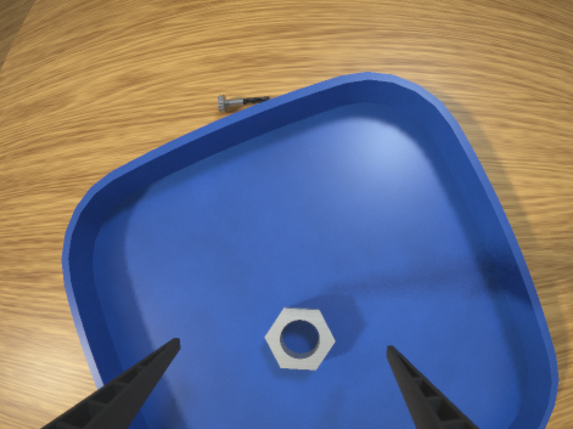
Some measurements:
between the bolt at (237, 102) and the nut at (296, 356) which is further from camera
the bolt

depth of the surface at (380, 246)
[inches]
approx. 7.4 inches

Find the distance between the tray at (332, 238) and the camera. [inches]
approx. 7.6 inches

